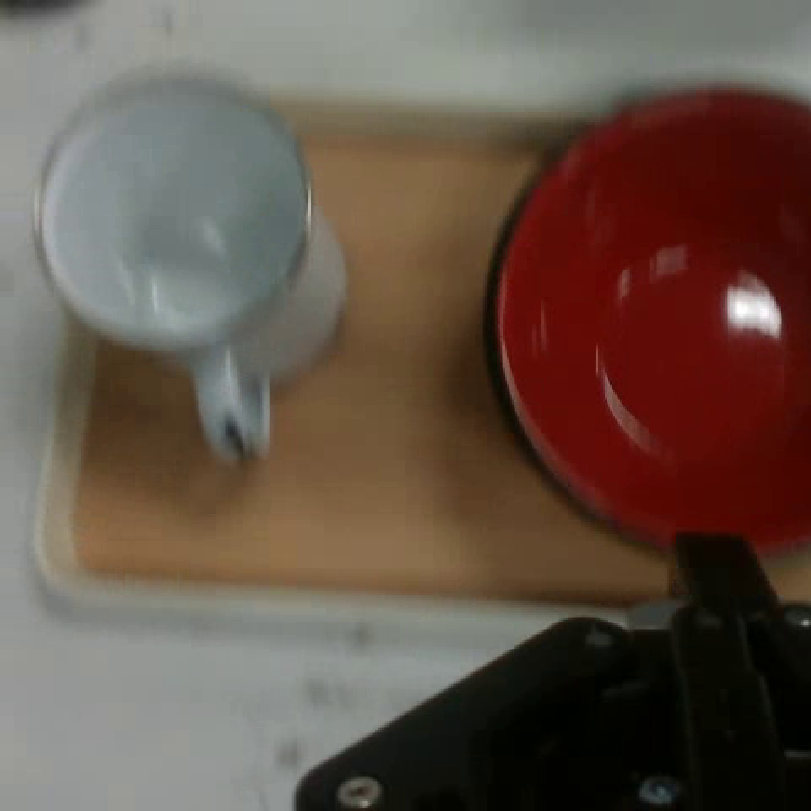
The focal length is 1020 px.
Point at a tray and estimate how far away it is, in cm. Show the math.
Pixel: (396, 511)
Endpoints: (347, 623), (380, 105)
Apparent span = √((380 - 347)² + (623 - 105)²) = 519 px
Physical span ≈ 20.0 cm
Distance from the camera = focal length × physical span / apparent span = 1020 × 20.0 / 519 = 39.3 cm
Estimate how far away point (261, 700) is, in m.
0.363
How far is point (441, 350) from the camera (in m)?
0.388
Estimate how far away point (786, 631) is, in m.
0.128
